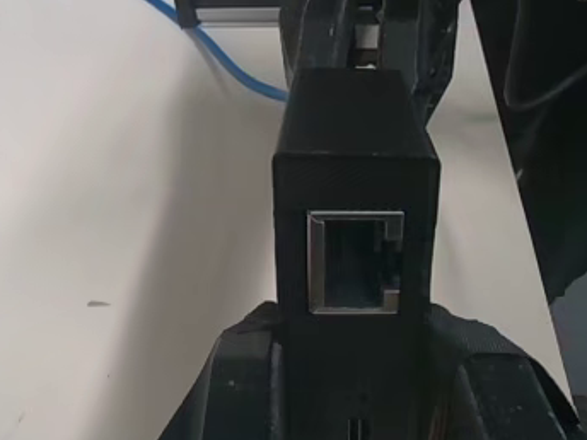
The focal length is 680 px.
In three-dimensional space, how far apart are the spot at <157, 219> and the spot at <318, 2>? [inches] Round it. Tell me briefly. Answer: Going straight from the spot at <157, 219> to the spot at <318, 2> covers 5 in.
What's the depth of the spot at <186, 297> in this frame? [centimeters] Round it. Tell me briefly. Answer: The distance from the camera to the spot at <186, 297> is 22 cm.
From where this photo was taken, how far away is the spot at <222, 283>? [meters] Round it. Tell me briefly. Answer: The camera sees the spot at <222, 283> at a depth of 0.23 m.
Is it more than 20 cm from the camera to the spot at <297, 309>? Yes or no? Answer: No.
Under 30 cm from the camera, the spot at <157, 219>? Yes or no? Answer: Yes.
